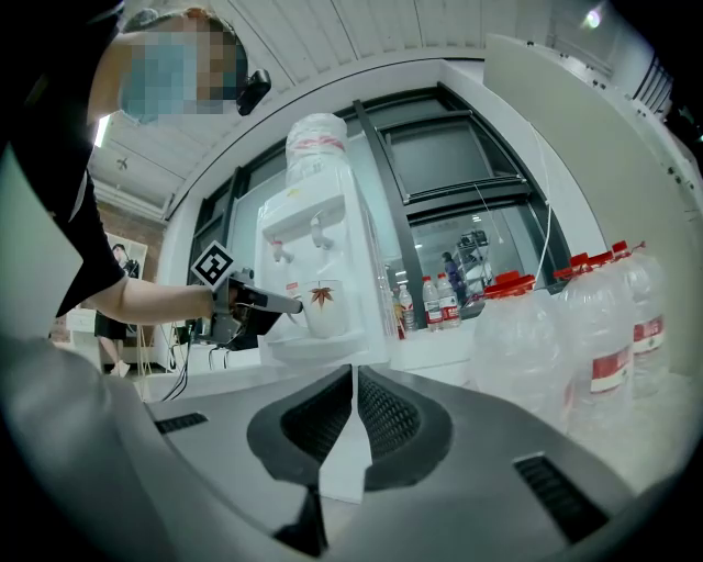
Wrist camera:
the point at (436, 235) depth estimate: 101.3 cm
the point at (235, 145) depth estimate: 150.1 cm
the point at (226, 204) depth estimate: 159.3 cm
